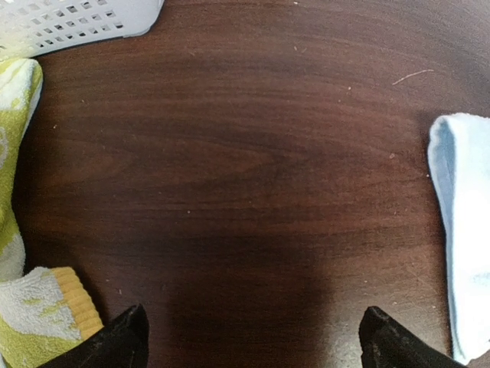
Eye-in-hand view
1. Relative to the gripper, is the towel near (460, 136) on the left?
No
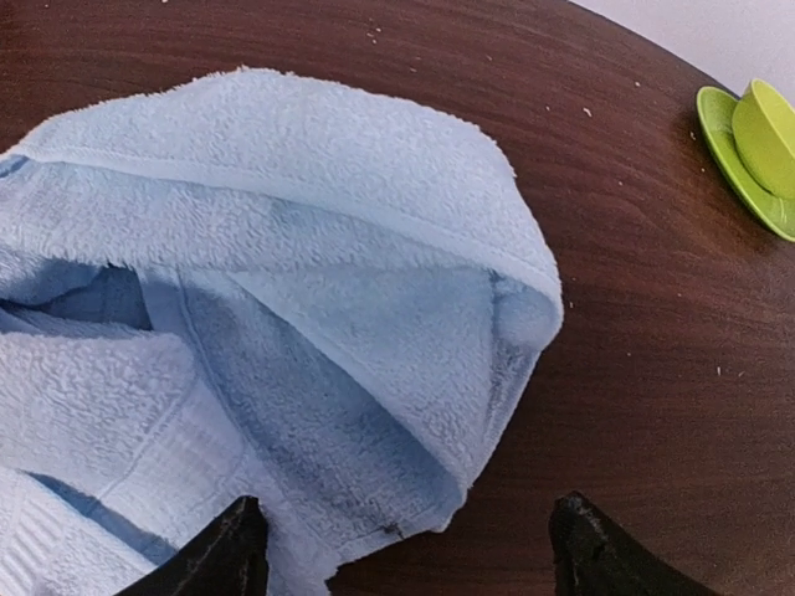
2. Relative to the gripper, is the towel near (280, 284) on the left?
Yes
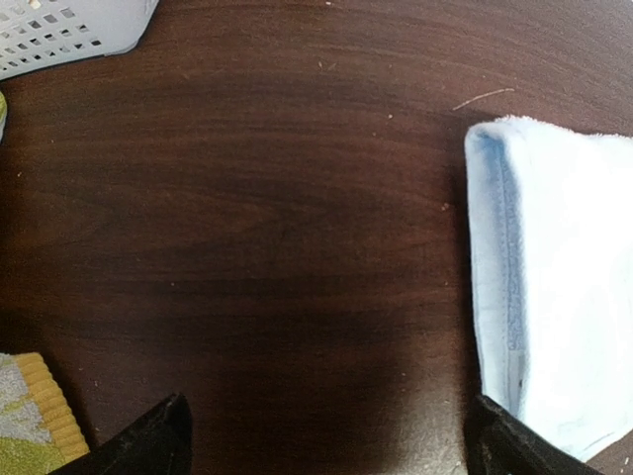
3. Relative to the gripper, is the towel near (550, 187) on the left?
No
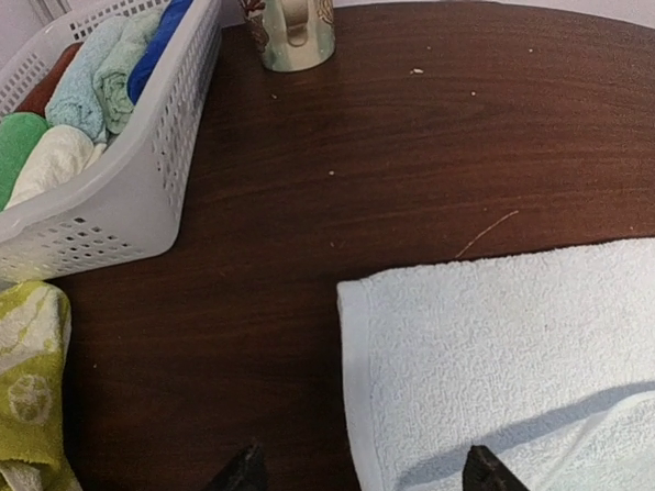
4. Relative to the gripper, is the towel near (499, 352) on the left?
No
